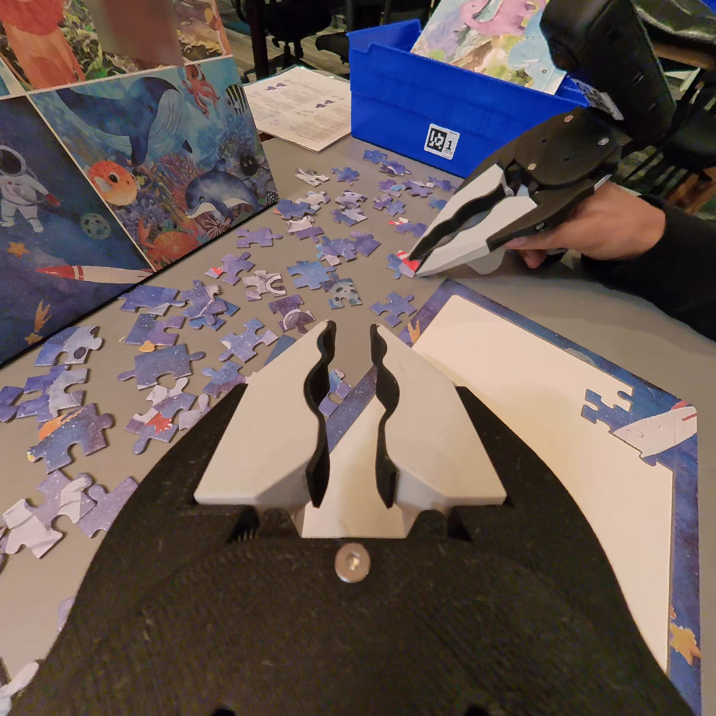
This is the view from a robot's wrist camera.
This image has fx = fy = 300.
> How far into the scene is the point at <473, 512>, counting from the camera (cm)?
6.2 cm
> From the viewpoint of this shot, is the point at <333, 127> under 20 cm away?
no
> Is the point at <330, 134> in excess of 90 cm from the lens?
no
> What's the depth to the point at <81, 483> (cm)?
15.5 cm
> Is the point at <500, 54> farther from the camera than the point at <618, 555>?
yes
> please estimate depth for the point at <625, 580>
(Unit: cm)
16.0 cm
